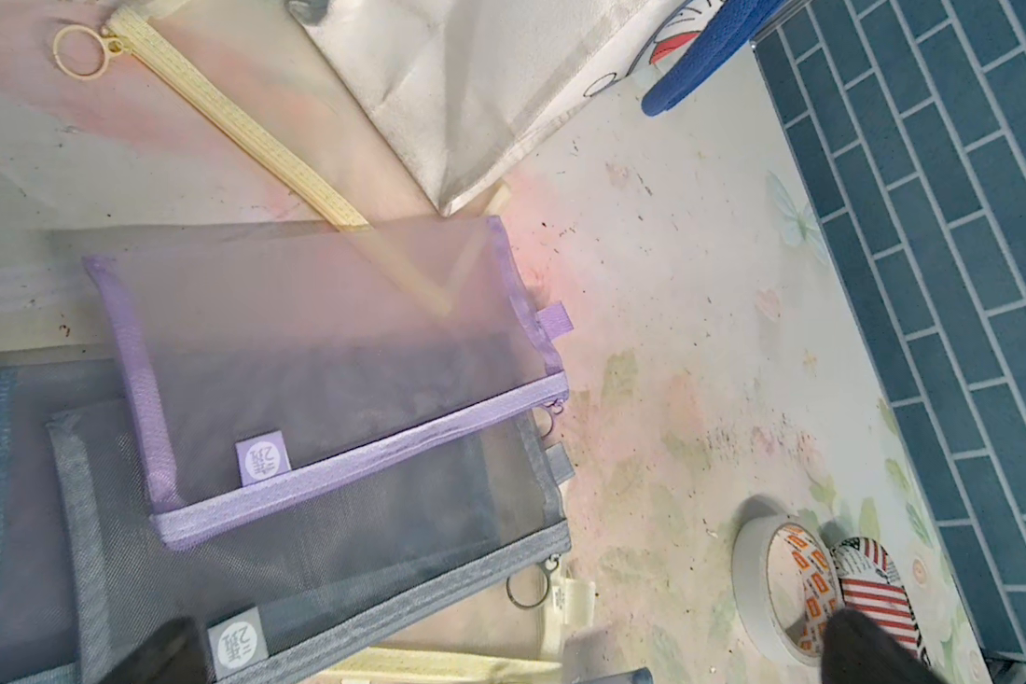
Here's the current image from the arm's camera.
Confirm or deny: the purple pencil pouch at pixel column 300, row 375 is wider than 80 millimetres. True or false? true
